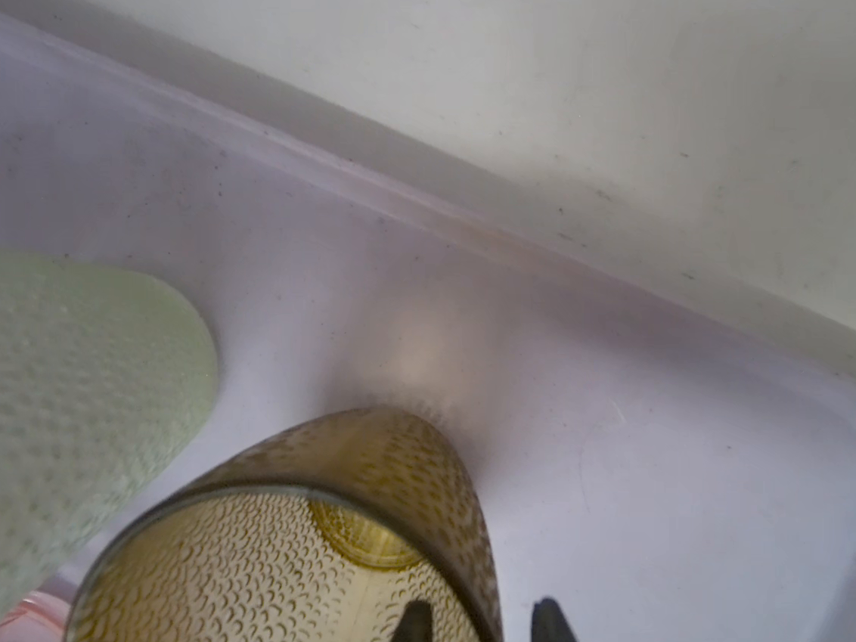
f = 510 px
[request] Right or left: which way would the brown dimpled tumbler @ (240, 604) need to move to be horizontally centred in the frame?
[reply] Right.
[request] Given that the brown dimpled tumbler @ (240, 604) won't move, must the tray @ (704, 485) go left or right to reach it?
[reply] Left.
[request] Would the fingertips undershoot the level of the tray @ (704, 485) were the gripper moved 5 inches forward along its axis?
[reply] No.
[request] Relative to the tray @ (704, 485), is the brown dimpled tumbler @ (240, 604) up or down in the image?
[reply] Down.
